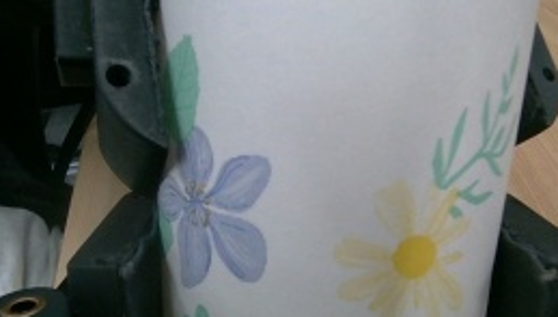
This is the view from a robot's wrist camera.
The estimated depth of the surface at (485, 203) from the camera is 6.4 cm.
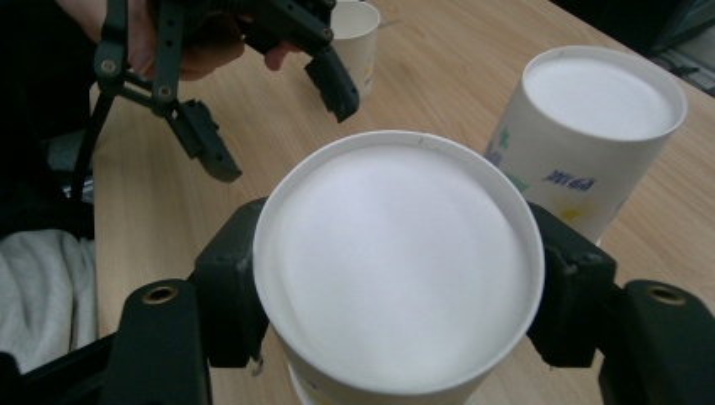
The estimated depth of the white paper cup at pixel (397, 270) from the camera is 7.4 cm.
